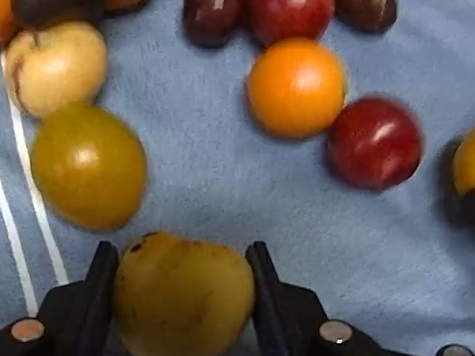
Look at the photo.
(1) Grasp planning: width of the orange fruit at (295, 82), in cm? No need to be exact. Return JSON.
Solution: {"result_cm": 4}
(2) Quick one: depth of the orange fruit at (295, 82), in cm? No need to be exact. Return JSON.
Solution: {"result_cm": 15}
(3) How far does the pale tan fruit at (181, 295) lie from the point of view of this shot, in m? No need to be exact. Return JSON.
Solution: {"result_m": 0.09}
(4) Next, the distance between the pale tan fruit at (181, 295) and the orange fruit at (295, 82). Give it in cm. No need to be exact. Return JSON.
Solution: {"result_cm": 9}
